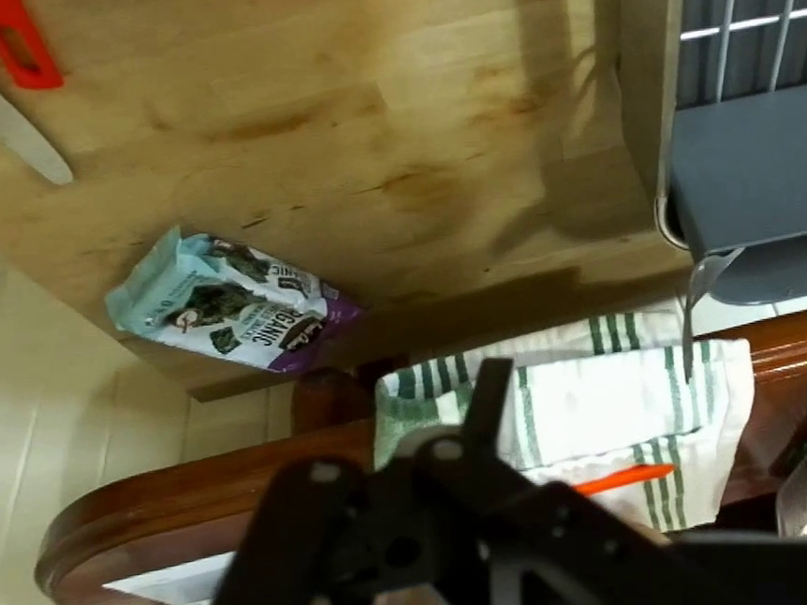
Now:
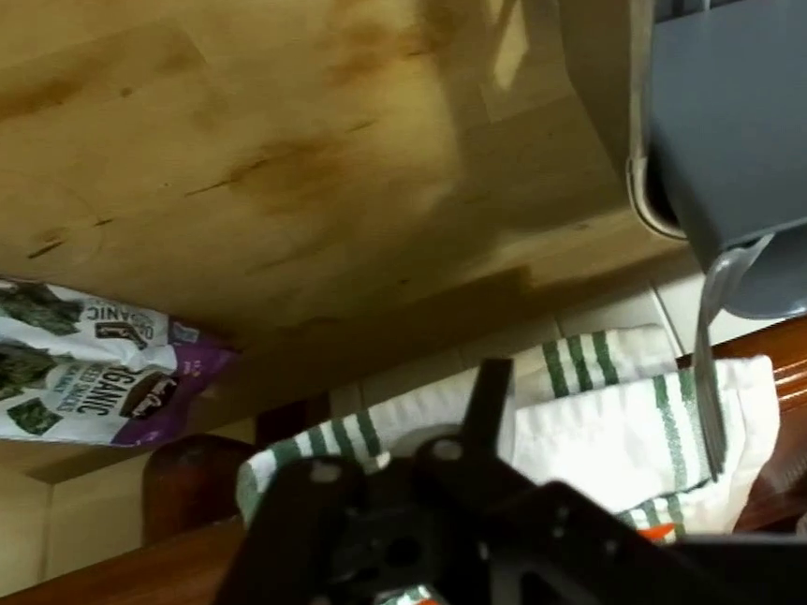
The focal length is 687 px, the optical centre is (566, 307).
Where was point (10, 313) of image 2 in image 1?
[231, 263]
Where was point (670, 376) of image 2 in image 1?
[677, 348]
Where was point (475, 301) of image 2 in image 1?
[536, 291]
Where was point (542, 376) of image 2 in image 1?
[586, 341]
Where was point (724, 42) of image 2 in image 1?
[726, 125]
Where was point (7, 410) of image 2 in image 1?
[210, 333]
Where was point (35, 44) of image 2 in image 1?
[290, 93]
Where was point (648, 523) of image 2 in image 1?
[653, 458]
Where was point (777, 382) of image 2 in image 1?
[754, 361]
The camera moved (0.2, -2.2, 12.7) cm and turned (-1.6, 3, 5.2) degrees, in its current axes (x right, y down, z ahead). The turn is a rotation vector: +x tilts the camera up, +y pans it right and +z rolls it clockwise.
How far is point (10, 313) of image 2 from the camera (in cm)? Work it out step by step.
Same point in image 1: (231, 263)
Lens distortion: small
With the camera's turn undone = (231, 263) rotated by (1.6, -3, -5.2) degrees = (181, 275)
Parallax in x = 181 − 10 = 171 px
Pixels from centre = 181 − 566 = -385 px
Depth = (focal length × move right − pixels from centre × move ahead) ÷ parallax = (687 × 0.2 − (-385) × 12.7) ÷ 171 = (137.4 − (-4889.5)) ÷ 171 = 5026.9 ÷ 171 = 29.4 cm
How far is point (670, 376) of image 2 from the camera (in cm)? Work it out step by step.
Same point in image 1: (677, 348)
Lens distortion: small
With the camera's turn undone = (677, 348) rotated by (1.6, -3, -5.2) degrees = (643, 320)
Parallax in y = 320 − 376 = -56 px
Pixels from centre = 320 − 307 = 13 px
Depth = (focal length × move down − pixels from centre × move ahead) ÷ parallax = (687 × (-2.2) − 13 × 12.7) ÷ (-56) = (-1511.4 − 165.1) ÷ (-56) = -1676.5 ÷ (-56) = 29.9 cm
